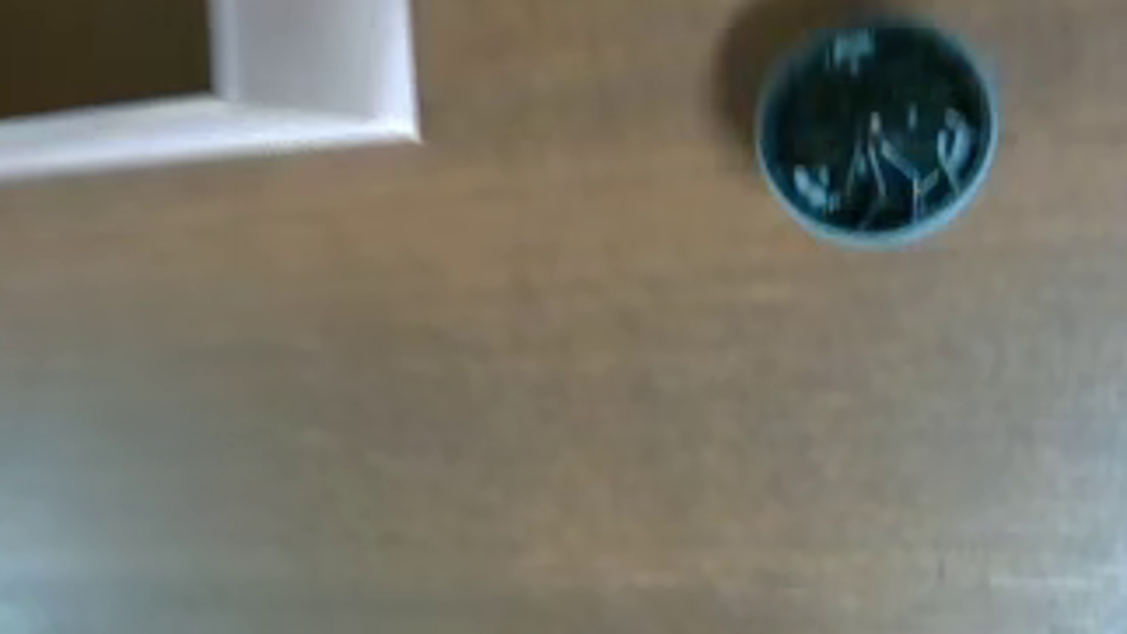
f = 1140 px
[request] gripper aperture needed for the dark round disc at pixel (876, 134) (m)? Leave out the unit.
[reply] 0.05
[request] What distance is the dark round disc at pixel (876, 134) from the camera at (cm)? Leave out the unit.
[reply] 26
